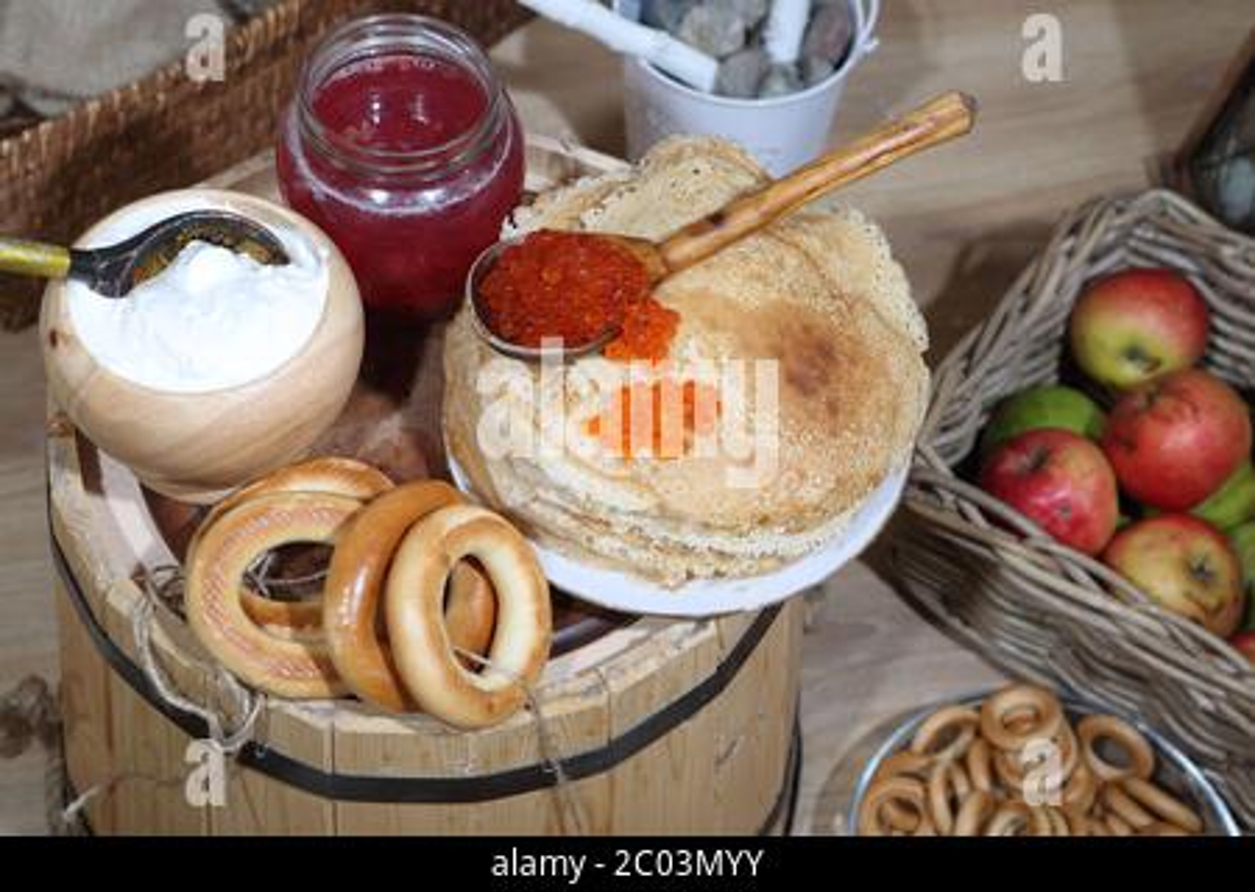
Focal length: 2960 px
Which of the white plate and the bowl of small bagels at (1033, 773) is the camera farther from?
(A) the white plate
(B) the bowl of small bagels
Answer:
(B)
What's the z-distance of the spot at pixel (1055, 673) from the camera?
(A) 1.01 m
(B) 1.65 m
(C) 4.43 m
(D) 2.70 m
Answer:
(B)
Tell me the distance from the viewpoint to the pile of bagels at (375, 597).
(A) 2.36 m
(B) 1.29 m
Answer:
(B)
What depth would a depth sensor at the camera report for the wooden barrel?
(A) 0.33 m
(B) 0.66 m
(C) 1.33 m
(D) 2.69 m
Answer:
(C)
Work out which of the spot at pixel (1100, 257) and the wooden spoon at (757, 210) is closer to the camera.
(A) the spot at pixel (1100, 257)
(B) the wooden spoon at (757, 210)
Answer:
(B)
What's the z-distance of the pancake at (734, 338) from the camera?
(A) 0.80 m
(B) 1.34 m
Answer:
(B)
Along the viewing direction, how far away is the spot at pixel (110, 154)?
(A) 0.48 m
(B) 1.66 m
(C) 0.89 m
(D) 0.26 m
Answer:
(B)
